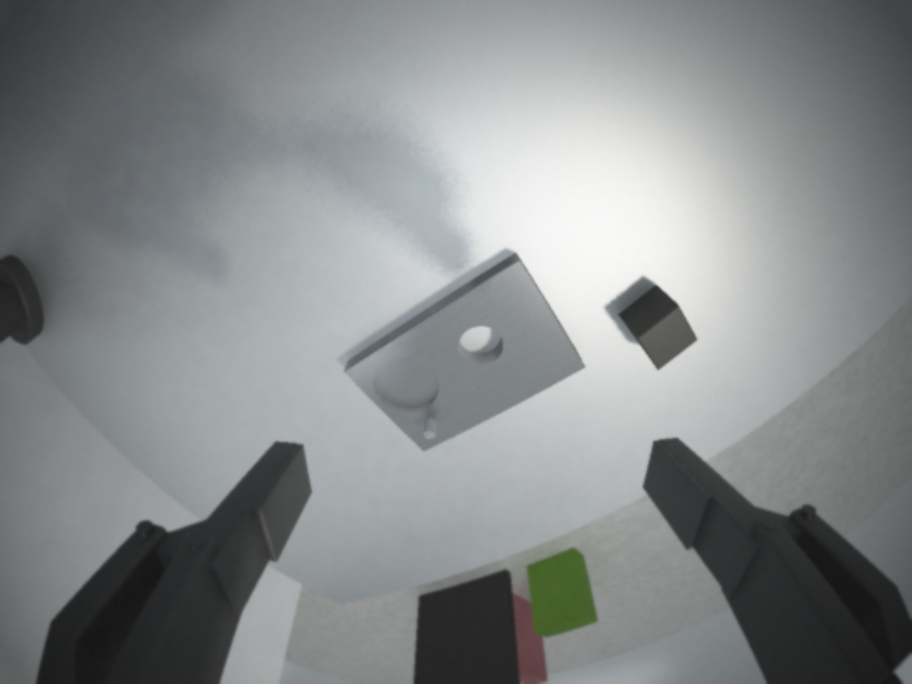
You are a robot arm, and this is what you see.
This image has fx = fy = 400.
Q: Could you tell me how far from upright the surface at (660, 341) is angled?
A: 90 degrees.
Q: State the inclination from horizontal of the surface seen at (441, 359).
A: 0 degrees.
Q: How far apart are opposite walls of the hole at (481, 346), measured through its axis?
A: 2.6 cm.
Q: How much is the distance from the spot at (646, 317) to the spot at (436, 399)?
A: 13.8 cm.
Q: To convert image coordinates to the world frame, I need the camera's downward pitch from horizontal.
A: 60 degrees.
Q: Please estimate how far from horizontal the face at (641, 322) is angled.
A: 89 degrees.
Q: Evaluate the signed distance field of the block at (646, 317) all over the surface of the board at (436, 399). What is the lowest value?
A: 3.4 cm.
